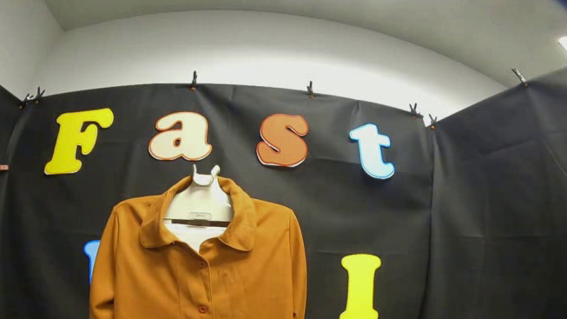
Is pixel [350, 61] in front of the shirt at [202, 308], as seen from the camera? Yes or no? no
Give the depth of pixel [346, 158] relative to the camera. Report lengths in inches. Close to 45.4 in.
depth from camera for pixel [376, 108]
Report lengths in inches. 53.4 in or so.
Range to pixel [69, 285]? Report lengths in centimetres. Maybe 65.2 cm.
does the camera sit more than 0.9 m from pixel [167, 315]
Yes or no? no
